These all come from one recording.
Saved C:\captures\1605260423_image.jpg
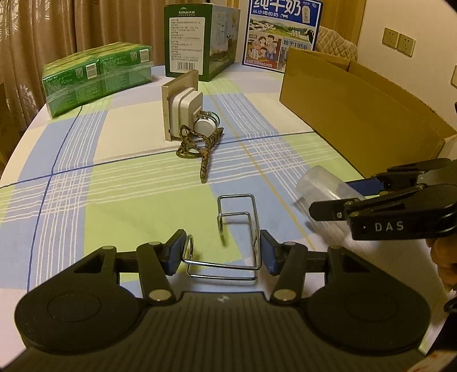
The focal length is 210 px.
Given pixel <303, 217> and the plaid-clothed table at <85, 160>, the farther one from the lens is the plaid-clothed table at <85, 160>.
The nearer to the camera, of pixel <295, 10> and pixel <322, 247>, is pixel <322, 247>.
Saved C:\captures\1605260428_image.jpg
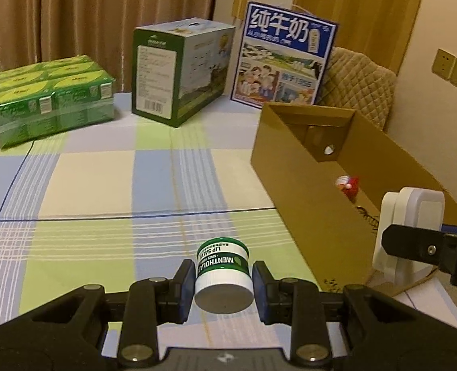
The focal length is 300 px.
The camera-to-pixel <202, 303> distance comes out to 139 millimeters.
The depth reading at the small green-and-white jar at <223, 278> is 134 millimeters.
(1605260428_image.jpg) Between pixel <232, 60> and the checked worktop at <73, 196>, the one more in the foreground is the checked worktop at <73, 196>.
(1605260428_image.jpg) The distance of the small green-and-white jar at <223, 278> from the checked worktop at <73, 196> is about 373 millimeters.
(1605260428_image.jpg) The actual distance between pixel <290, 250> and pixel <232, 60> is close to 590 millimeters.
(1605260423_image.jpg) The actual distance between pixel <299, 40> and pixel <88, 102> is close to 611 millimeters.
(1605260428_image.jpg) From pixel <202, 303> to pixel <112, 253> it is 256 millimeters.
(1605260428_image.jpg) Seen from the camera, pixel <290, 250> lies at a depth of 413 millimeters.
